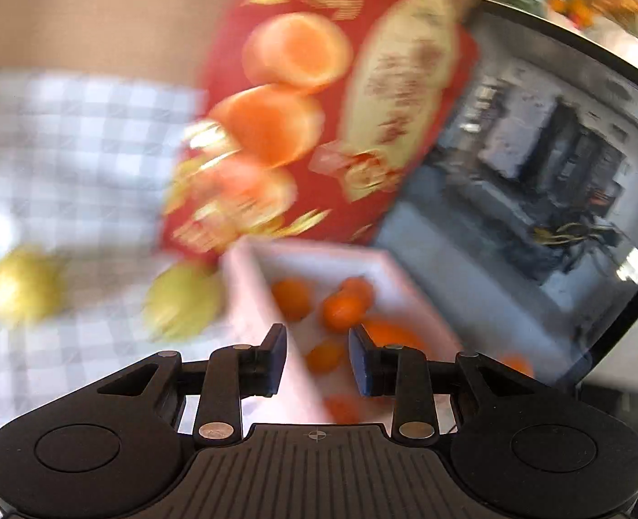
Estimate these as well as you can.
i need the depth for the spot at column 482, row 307 35.4 cm
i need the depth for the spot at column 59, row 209 23.5 cm
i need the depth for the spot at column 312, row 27 23.1 cm
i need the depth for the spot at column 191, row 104 30.3 cm
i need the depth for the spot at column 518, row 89 29.8 cm
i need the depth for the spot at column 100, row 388 6.6 cm
